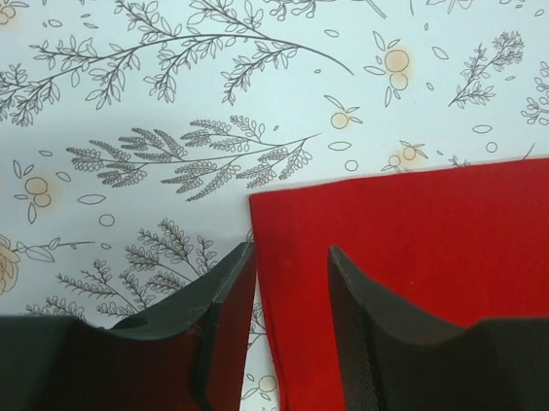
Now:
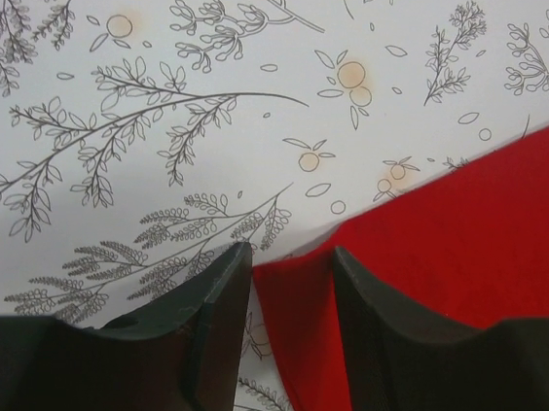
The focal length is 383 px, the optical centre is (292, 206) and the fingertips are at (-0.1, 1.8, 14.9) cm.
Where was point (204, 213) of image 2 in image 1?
[243, 133]
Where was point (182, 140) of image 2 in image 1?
[243, 69]
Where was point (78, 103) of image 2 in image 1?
[171, 12]
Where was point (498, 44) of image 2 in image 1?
[528, 75]
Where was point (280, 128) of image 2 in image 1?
[325, 85]
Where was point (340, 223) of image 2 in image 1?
[348, 179]
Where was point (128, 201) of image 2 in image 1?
[185, 103]
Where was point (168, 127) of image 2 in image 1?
[236, 55]
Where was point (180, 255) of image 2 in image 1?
[213, 160]
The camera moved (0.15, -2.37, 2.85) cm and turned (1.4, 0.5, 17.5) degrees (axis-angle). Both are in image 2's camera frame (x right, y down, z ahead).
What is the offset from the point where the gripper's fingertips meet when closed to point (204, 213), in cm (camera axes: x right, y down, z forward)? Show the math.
Match in image 1: (243, 133)
Lens distortion: small
Without the rotation = (243, 133) rotated by (-1.4, -0.5, -17.5) degrees = (222, 161)
Disparity in y = 161 − 213 = -52 px
Pixels from centre = 161 − 206 = -45 px
Depth = (focal length × move down − pixels from centre × move ahead) / disparity = (383 × (-2.37) − (-45) × 2.85) / (-52) = (-907.71 − (-128.25)) / (-52) = -779.46 / (-52) = 15.0 cm
Right of the camera = (x − centre x) × depth / focal length = (204 − 292) × 15.0 / 383 = -3.4 cm
Down from the camera = (y − centre y) × depth / focal length = (213 − 206) × 15.0 / 383 = 0.3 cm
Offset = (right, down, depth) − fingertips = (-3.4, 0.3, 15.0) − (-0.1, 1.8, 14.9) = (-3.3, -1.5, 0.1) cm
Is that point where the fingertips would close? maybe
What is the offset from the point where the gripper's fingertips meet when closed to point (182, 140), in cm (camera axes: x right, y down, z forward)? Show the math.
Match in image 1: (243, 69)
Lens distortion: small
Without the rotation = (243, 69) rotated by (-1.4, -0.5, -17.5) degrees = (203, 100)
Disparity in y = 100 − 140 = -40 px
Pixels from centre = 100 − 206 = -106 px
Depth = (focal length × move down − pixels from centre × move ahead) / disparity = (383 × (-2.37) − (-106) × 2.85) / (-40) = (-907.71 − (-302.1)) / (-40) = -605.61 / (-40) = 15.1 cm
Right of the camera = (x − centre x) × depth / focal length = (182 − 292) × 15.1 / 383 = -4.3 cm
Down from the camera = (y − centre y) × depth / focal length = (140 − 206) × 15.1 / 383 = -2.6 cm
Offset = (right, down, depth) − fingertips = (-4.3, -2.6, 15.1) − (-0.1, 1.8, 14.9) = (-4.2, -4.4, 0.2) cm
Is that point where the fingertips would close? no
